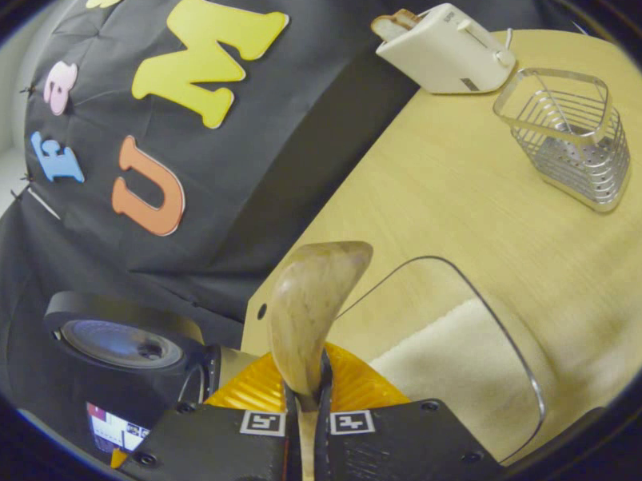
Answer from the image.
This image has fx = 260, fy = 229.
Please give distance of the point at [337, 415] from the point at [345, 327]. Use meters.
approx 0.340 m
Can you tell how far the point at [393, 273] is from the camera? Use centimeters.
That's 37.3 cm.
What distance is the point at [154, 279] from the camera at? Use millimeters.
It's about 946 mm away.
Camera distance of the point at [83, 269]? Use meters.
I'd estimate 0.821 m.
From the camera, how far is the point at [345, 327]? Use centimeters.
Looks like 39.5 cm.
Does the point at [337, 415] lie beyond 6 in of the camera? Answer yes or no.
No.
